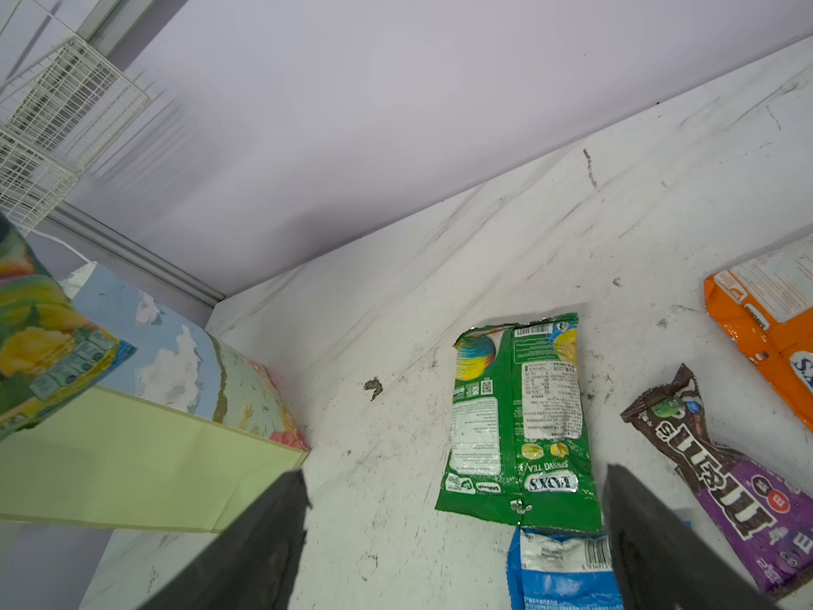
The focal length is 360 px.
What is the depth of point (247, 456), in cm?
40.0
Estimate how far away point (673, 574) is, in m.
0.065
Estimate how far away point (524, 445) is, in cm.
29.1
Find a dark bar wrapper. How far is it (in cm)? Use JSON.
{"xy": [788, 538], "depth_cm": 20.1}
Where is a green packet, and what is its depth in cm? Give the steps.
Pixel: (516, 478)
Edges: (451, 438), (584, 422)
Size in pixels = √((584 − 451)² + (438 − 422)²) = 134 px
Real size ≈ 11.6 cm
Depth = focal length × real size / size in pixels = 360 × 11.6 / 134 = 31.2 cm
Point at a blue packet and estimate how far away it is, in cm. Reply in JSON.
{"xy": [559, 568], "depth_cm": 24.6}
